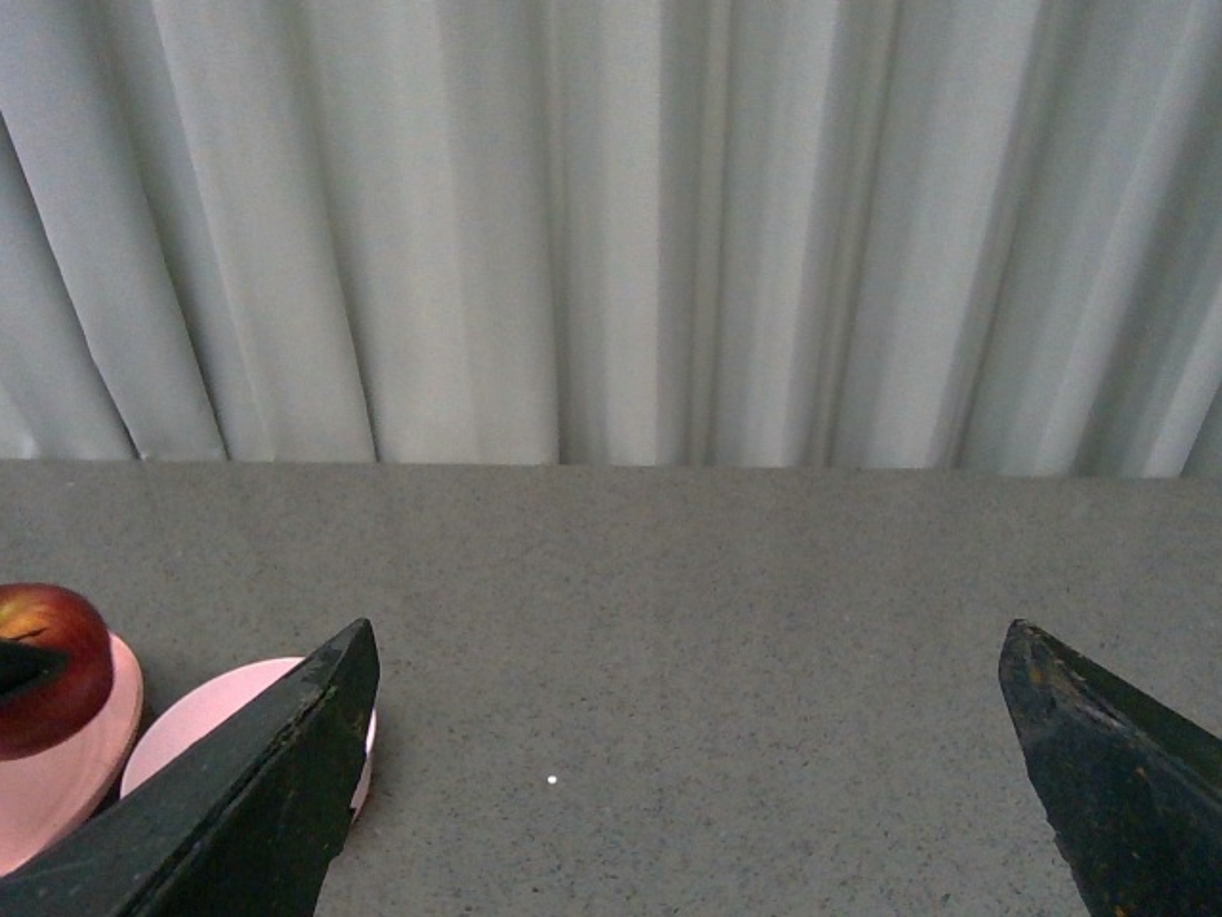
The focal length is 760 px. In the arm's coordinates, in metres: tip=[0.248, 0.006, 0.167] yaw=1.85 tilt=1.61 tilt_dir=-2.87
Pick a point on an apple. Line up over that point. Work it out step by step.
Apple: at (42, 671)
Spot straight below the gripper: below the picture
Offset right in the picture ≈ -0.240 m
Offset up in the picture ≈ 0.152 m
Picture right, in the arm's axes = (cos(yaw), sin(yaw)) = (cos(1.85), sin(1.85)) = (-0.276, 0.961)
Picture up, in the arm's axes = (-sin(yaw), cos(yaw)) = (-0.961, -0.276)
Move = offset right × picture right + offset up × picture up = -0.240 × (-0.276, 0.961) + 0.152 × (-0.961, -0.276) = (-0.080, -0.273) m
Target = tip + move = (0.248, 0.006) + (-0.080, -0.273) = (0.168, -0.267) m
Distance to move = √((-0.080)² + (-0.273)²) = 0.284 m
Lined up before moving (within 0.02 m)? 0.284 ≥ 0.02, so no
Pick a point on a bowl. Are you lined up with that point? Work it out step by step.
Bowl: at (205, 709)
Spot straight below the gripper: below the picture
Offset right in the picture ≈ -0.238 m
Offset up in the picture ≈ 0.229 m
Picture right, in the arm's axes = (cos(yaw), sin(yaw)) = (cos(1.85), sin(1.85)) = (-0.276, 0.961)
Picture up, in the arm's axes = (-sin(yaw), cos(yaw)) = (-0.961, -0.276)
Move = offset right × picture right + offset up × picture up = -0.238 × (-0.276, 0.961) + 0.229 × (-0.961, -0.276) = (-0.154, -0.292) m
Target = tip + move = (0.248, 0.006) + (-0.154, -0.292) = (0.094, -0.286) m
Distance to move = √((-0.154)² + (-0.292)²) = 0.330 m
Lined up (within 0.02 m)? 0.330 ≥ 0.02, so no
